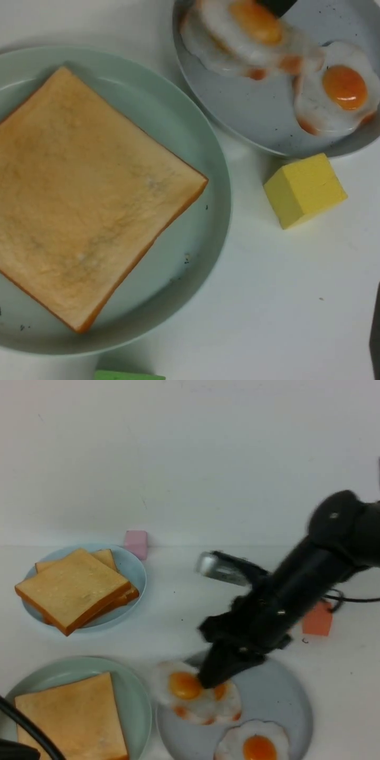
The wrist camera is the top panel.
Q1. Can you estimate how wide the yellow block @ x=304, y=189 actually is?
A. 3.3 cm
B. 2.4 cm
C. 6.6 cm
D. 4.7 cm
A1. D

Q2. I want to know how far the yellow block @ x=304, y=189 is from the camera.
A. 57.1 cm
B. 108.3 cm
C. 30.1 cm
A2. C

